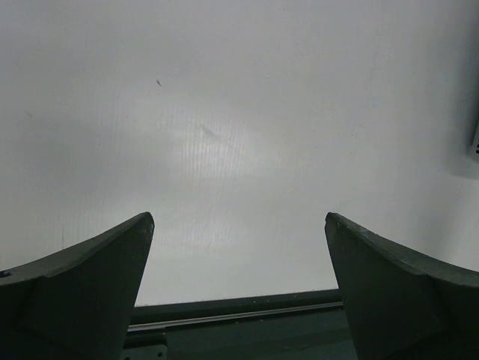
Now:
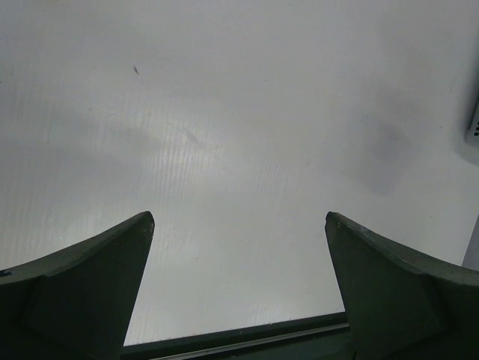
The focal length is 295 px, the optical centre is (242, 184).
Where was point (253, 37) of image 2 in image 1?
[252, 41]
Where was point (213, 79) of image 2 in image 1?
[221, 82]
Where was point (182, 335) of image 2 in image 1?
[215, 299]
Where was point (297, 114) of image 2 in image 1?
[301, 102]
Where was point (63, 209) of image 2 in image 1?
[113, 195]
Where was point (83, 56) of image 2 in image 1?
[118, 77]
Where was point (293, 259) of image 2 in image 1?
[312, 234]
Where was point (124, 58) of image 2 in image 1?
[148, 74]
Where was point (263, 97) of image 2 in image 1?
[267, 91]
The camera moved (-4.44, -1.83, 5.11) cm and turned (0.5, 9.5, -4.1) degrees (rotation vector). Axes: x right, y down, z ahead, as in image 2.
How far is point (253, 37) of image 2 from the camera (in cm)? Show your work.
Same point in image 1: (252, 41)
Lens distortion: small
With the camera's turn undone = (252, 41) rotated by (-0.5, -9.5, 4.1) degrees = (213, 43)
Disparity in x = 213 - 253 = -40 px
Pixels from centre = 213 - 242 = -29 px
Depth = (focal length * move right - pixels from centre * move ahead) / disparity = (295 * (-4.44) - (-29) * 5.11) / (-40) = (-1309.8 - (-148.19)) / (-40) = -1161.61 / (-40) = 29.0 cm
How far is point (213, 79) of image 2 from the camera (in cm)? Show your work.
Same point in image 1: (221, 82)
Lens distortion: small
With the camera's turn undone = (221, 82) rotated by (-0.5, -9.5, 4.1) degrees = (178, 79)
Disparity in x = 178 - 213 = -35 px
Pixels from centre = 178 - 242 = -64 px
Depth = (focal length * move right - pixels from centre * move ahead) / disparity = (295 * (-4.44) - (-64) * 5.11) / (-35) = (-1309.8 - (-327.04)) / (-35) = -982.76 / (-35) = 28.1 cm
